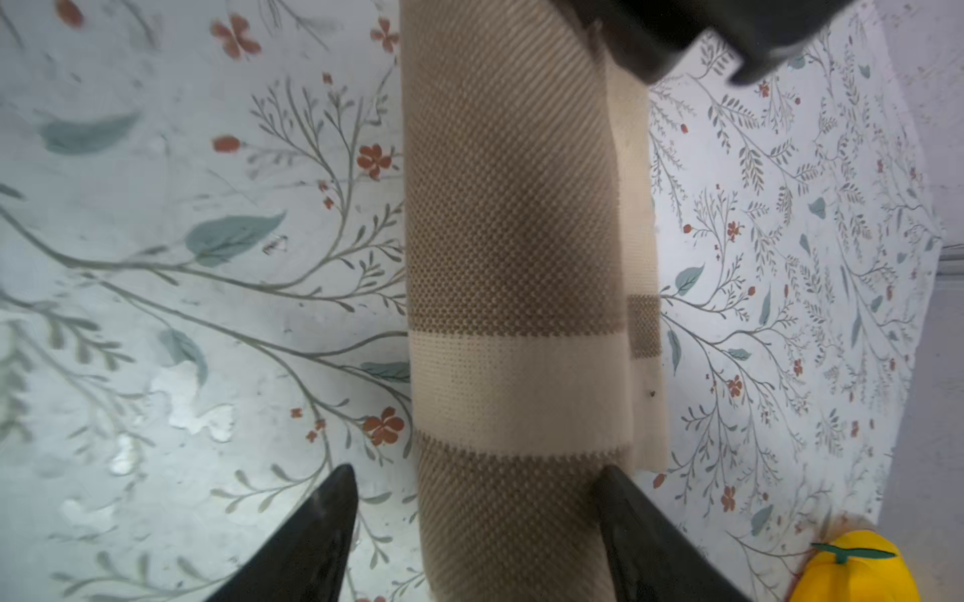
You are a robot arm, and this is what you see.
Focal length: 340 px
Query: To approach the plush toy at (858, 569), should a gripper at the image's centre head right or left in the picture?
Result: right
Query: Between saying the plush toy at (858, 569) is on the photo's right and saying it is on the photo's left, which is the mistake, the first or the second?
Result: the second
